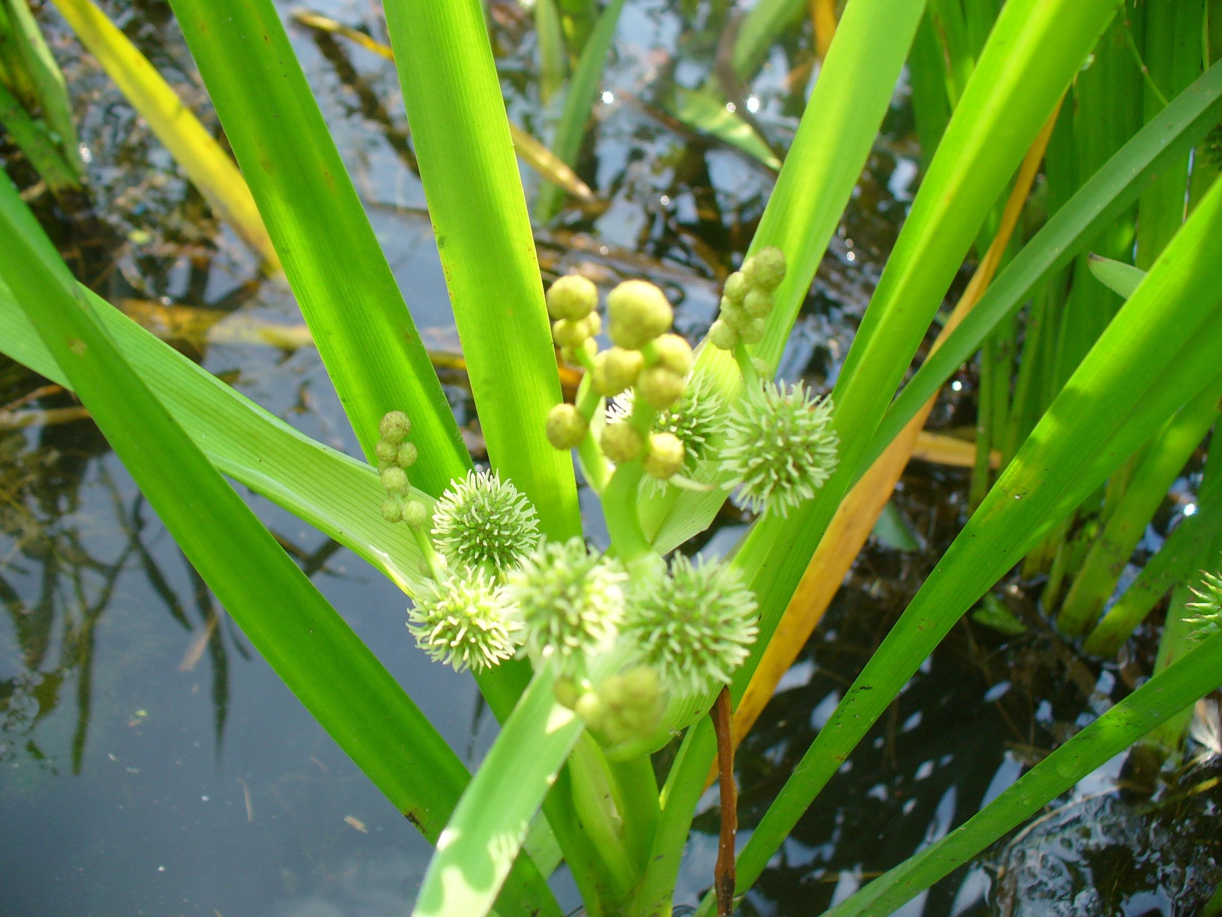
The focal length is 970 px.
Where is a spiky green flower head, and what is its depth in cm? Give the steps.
Pixel: (690, 625)
Endpoints: (666, 689), (715, 562)
Size in pixels = √((715 − 666)² + (689 − 562)²) = 136 px
Real size ≈ 1.9 cm
Depth = focal length × real size ÷ size in pixels = 970 × 1.9 ÷ 136 = 13.6 cm
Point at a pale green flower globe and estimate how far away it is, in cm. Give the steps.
Pixel: (567, 603)
Endpoints: (557, 542), (577, 673)
Size in pixels = √((577 − 557)² + (673 − 542)²) = 133 px
Real size ≈ 1.9 cm
Depth = focal length × real size ÷ size in pixels = 970 × 1.9 ÷ 133 = 13.9 cm
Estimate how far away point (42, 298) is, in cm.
13.4
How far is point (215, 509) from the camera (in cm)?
15.6
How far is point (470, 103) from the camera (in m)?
0.177
